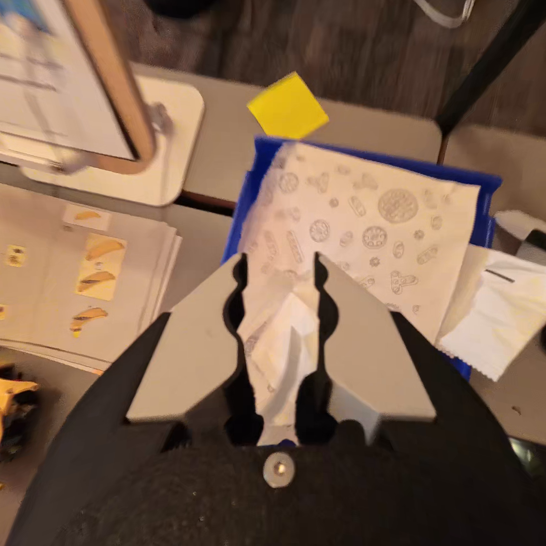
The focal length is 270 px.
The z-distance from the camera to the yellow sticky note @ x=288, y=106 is 36cm.
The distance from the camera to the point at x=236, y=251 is 25cm.
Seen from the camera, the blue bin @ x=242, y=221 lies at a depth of 24cm.
